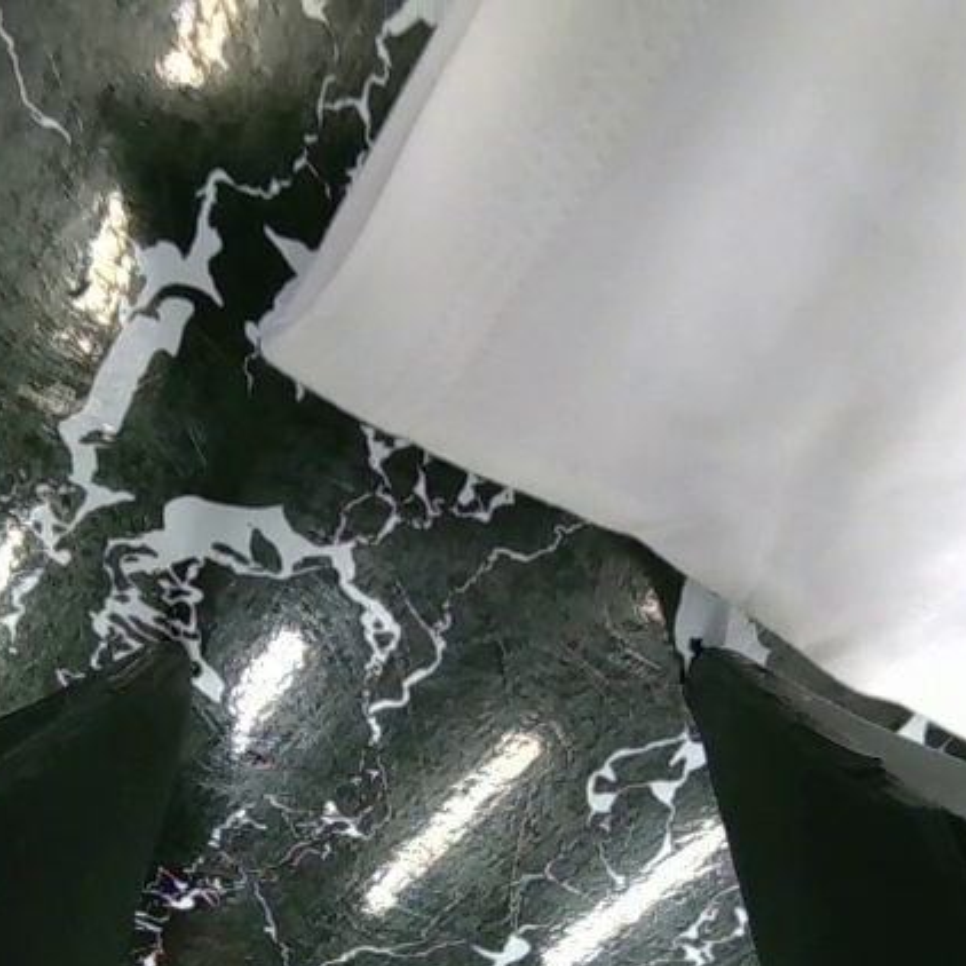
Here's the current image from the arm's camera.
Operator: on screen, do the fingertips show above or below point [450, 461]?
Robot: below
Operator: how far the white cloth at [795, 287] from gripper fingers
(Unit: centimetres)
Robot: 7.9 cm
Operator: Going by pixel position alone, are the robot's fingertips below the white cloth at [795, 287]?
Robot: yes
